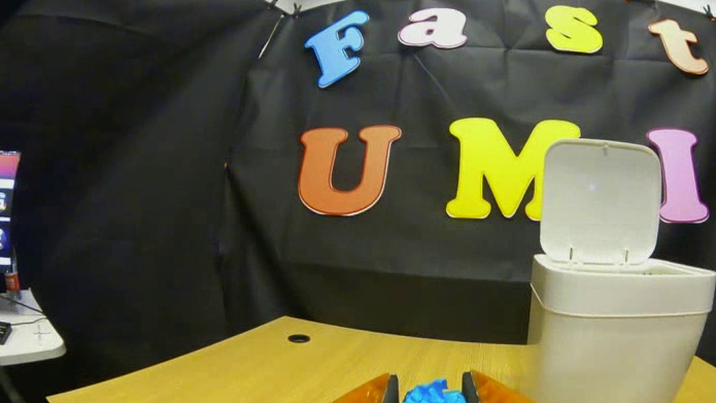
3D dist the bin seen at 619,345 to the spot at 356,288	66 cm
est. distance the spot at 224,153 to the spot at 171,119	22 cm
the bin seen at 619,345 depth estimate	18 cm
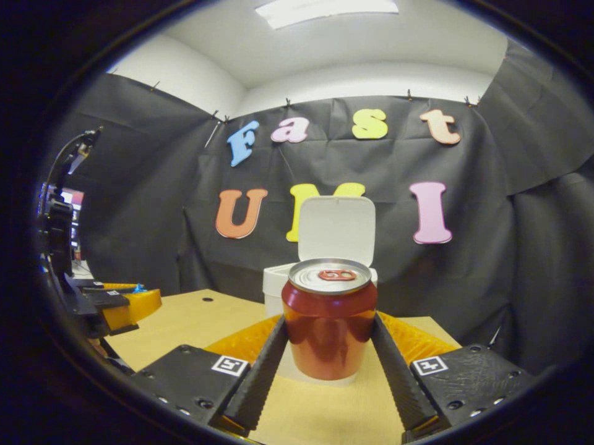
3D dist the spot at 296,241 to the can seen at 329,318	79 cm
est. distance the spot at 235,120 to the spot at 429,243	154 cm
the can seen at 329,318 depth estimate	9 cm
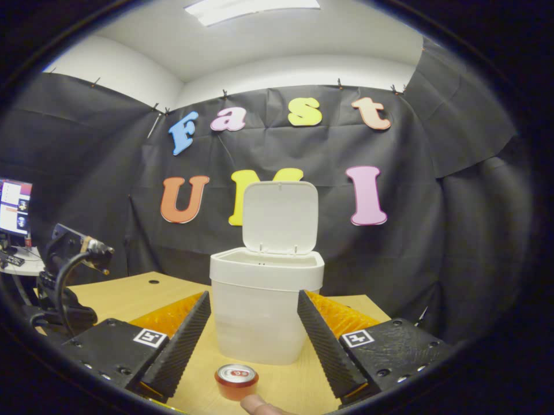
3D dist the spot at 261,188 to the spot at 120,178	100 cm
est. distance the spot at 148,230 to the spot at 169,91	181 cm
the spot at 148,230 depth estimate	87 cm
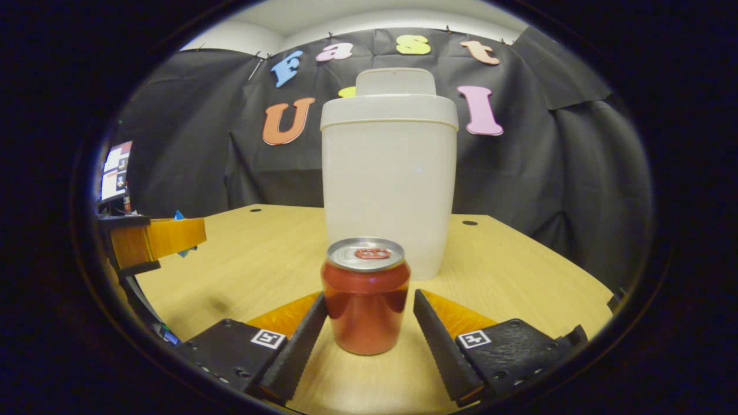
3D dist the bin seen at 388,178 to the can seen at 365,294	17 cm
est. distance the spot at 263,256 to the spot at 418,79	57 cm
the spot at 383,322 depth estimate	11 cm
